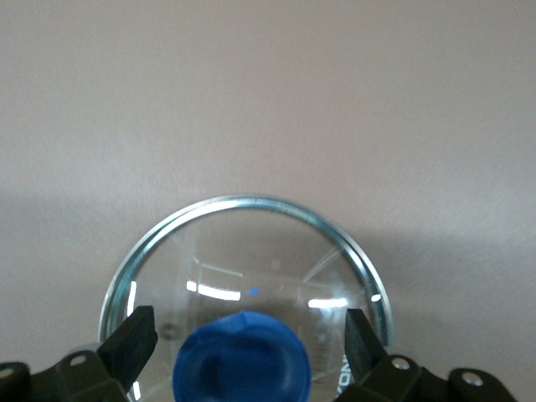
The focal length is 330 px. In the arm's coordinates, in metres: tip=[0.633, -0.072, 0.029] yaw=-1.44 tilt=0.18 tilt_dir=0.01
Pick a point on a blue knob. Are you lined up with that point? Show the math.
Blue knob: at (242, 360)
Spot straight below the gripper: (250, 327)
Error right in the image ≈ -0.003 m
Error up in the image ≈ -0.011 m
Image right, in the arm's axes = (cos(yaw), sin(yaw)) = (cos(-1.44), sin(-1.44)) = (0.130, -0.991)
Image up, in the arm's axes = (-sin(yaw), cos(yaw)) = (0.991, 0.130)
Move = error right × image right + error up × image up = -0.003 × (0.130, -0.991) + (-0.011) × (0.991, 0.130) = (-0.011, 0.002) m
Goal = tip + move = (0.633, -0.072) + (-0.011, 0.002) = (0.622, -0.070) m
Distance to move = √((-0.011)² + 0.002²) = 0.011 m
Lined up (within 0.02 m)? 0.011 < 0.02, so yes
